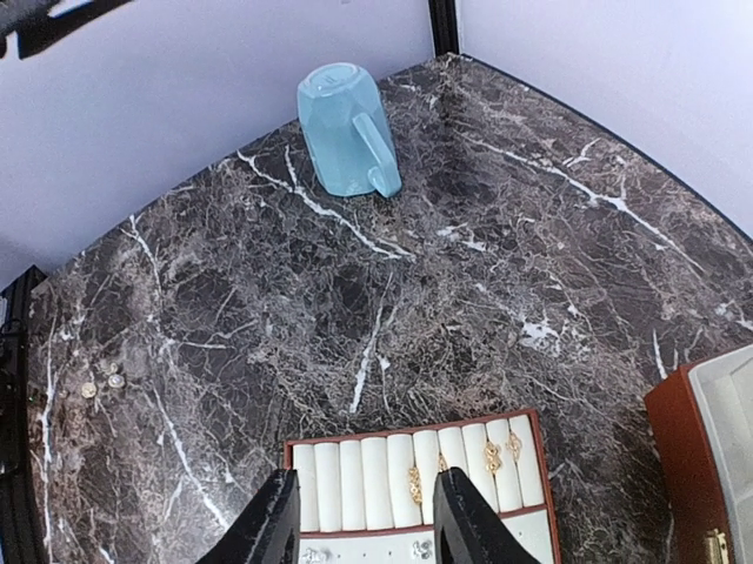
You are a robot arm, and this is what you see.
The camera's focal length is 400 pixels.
To fit around the blue cup, the fingers should spread 7.4 cm.
Given the cream-lined tray and the blue cup, the farther one from the lens is the blue cup.
